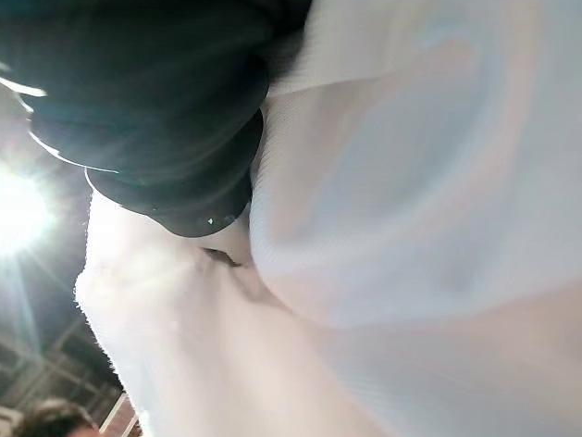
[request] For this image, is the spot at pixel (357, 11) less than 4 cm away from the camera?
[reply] no
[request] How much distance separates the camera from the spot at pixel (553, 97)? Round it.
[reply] Maybe 9 cm.
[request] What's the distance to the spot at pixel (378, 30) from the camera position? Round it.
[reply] Somewhere near 8 cm.
